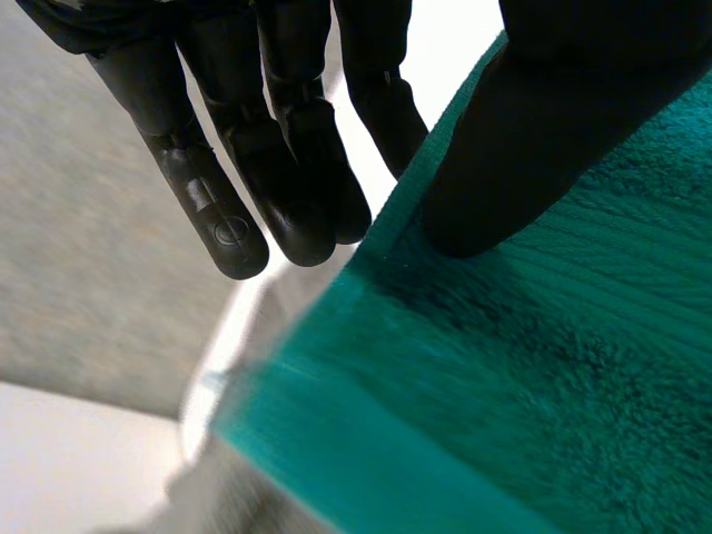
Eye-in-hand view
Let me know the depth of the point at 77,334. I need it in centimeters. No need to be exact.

61 centimeters, roughly.

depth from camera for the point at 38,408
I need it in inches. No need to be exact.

I'd estimate 22 inches.

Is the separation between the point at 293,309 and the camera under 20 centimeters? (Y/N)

N

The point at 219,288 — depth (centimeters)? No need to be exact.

Maybe 68 centimeters.

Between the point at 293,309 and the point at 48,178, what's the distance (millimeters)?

I get 393 millimeters.

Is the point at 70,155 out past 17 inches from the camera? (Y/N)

Y

